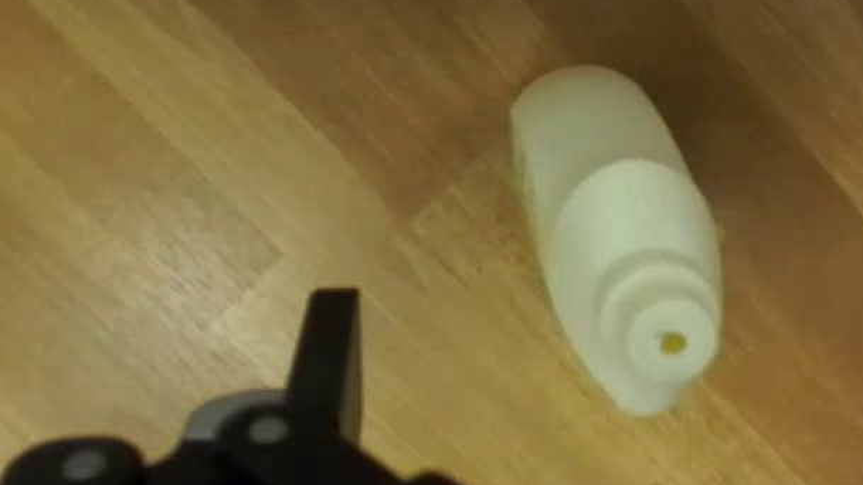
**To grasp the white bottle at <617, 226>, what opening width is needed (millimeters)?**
About 29 mm.

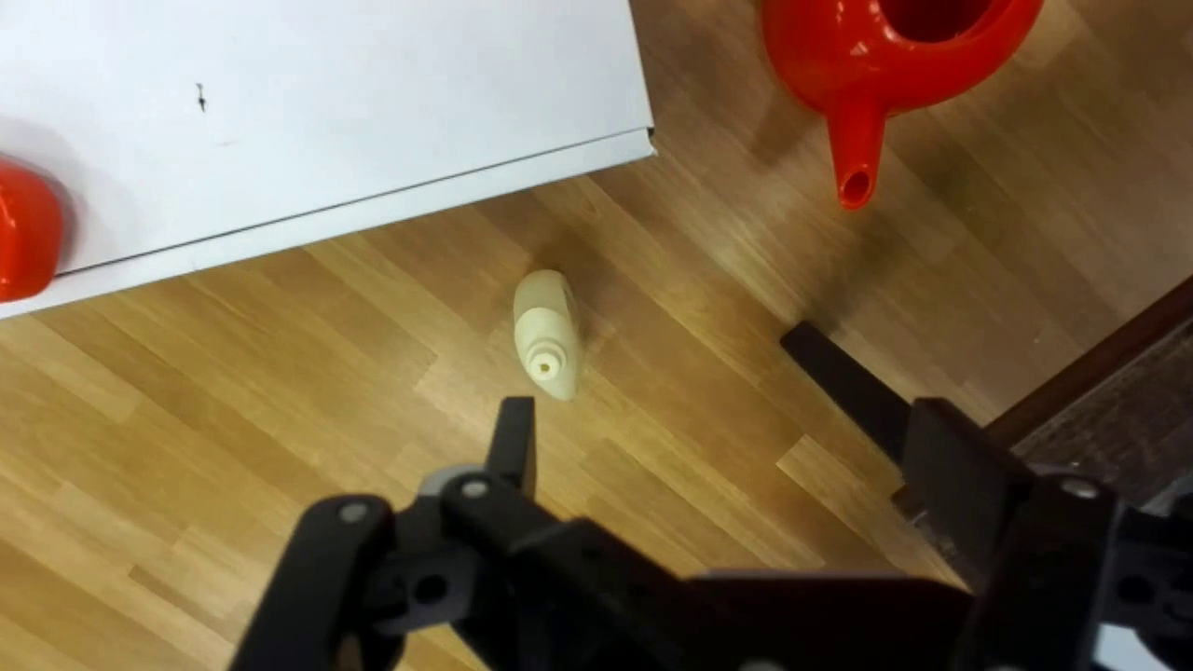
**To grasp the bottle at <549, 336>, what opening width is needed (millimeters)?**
About 30 mm.

